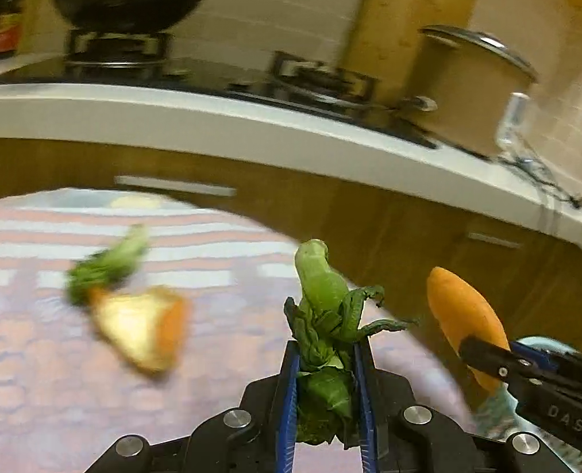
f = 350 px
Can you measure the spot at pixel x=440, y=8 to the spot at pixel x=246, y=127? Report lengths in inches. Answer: I get 31.7 inches.
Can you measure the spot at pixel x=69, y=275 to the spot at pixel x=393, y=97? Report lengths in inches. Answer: I get 28.4 inches.
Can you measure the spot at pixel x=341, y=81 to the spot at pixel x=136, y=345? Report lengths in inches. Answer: I get 23.9 inches.
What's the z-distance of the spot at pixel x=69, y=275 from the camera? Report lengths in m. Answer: About 0.229 metres.
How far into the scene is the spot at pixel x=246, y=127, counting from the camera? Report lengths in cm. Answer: The spot at pixel x=246, y=127 sits about 37.5 centimetres away.
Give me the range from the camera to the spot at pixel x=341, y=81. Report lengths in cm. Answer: That's 64.1 centimetres.
